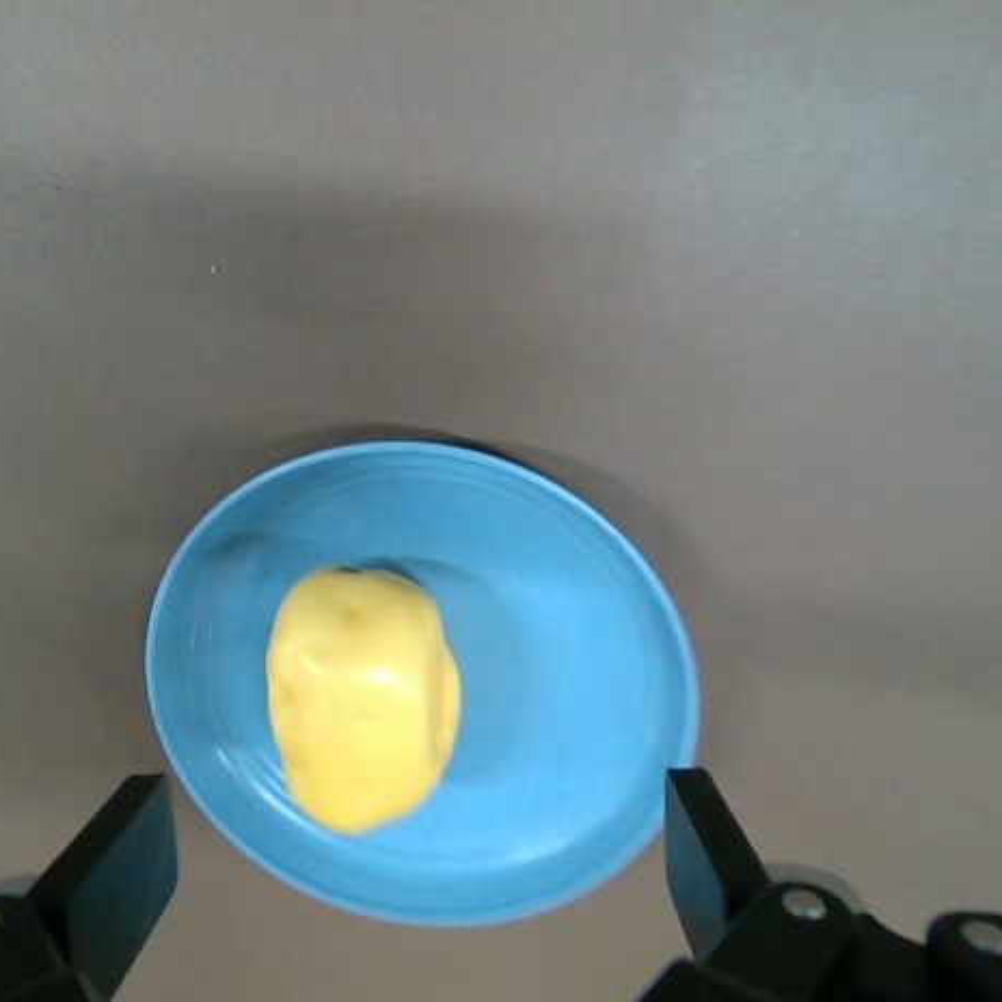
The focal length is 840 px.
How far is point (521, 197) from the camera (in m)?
0.267
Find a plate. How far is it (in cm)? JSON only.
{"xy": [579, 679], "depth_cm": 30.9}
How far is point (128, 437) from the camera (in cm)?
31.0
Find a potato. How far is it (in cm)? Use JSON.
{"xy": [363, 696], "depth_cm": 26.6}
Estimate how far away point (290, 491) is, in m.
0.295
